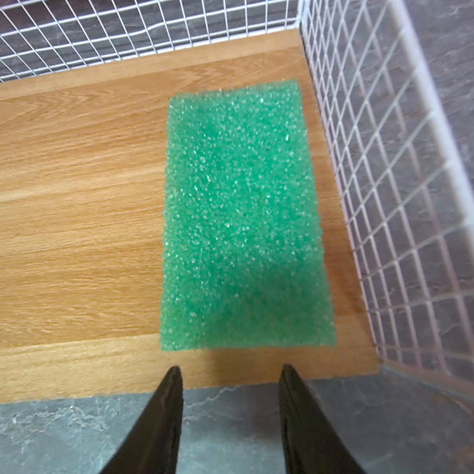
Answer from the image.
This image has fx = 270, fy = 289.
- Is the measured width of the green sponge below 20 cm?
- Yep
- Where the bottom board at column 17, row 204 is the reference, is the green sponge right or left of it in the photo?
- Right
